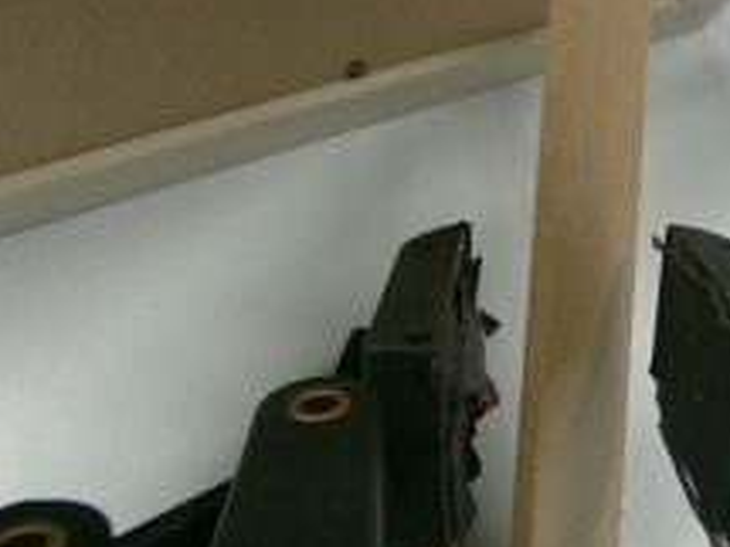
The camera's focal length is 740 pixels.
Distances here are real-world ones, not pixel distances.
line length pixel x=174, y=538 to pixel x=256, y=35: 12.4 centimeters
real distance pixel x=42, y=236 to pixel x=426, y=429: 15.1 centimeters
pixel x=548, y=412–pixel x=385, y=361 distance: 1.8 centimeters
